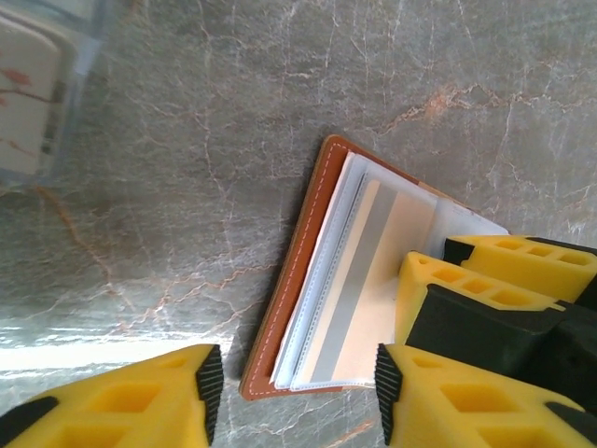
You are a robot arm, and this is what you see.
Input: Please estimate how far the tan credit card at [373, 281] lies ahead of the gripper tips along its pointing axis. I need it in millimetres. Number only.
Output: 63
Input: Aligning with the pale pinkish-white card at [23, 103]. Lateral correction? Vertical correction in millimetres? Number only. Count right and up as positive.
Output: [-66, 60]
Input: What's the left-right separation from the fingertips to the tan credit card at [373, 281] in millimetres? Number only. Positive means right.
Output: 32
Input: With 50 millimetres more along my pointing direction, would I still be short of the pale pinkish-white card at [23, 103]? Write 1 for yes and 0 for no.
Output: 0
